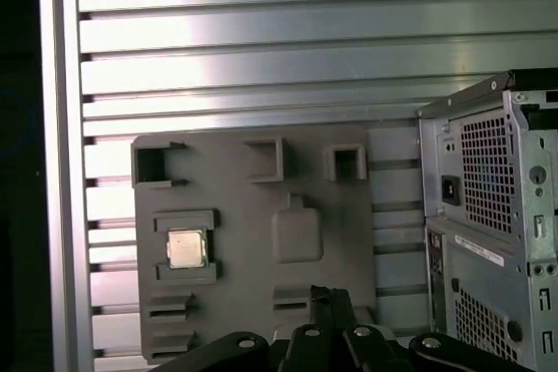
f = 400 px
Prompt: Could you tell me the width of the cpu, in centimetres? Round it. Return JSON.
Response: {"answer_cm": 3}

